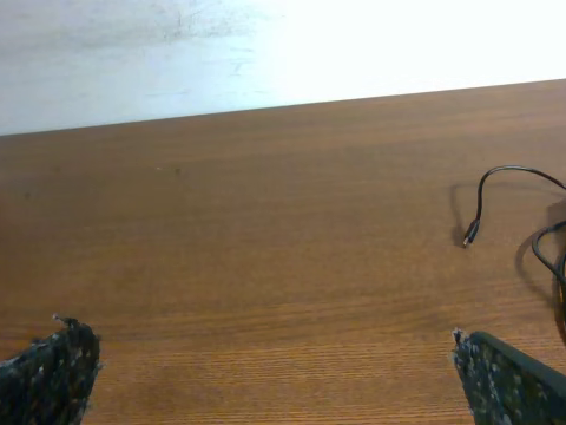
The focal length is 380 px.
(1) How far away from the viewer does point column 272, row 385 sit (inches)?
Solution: 9.7 inches
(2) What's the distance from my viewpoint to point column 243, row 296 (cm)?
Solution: 30.6 centimetres
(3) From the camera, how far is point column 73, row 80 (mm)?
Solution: 592 millimetres
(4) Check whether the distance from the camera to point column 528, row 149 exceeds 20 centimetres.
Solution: Yes
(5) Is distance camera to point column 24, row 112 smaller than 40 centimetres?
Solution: No
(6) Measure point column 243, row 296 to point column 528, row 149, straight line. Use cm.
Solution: 36.5 centimetres
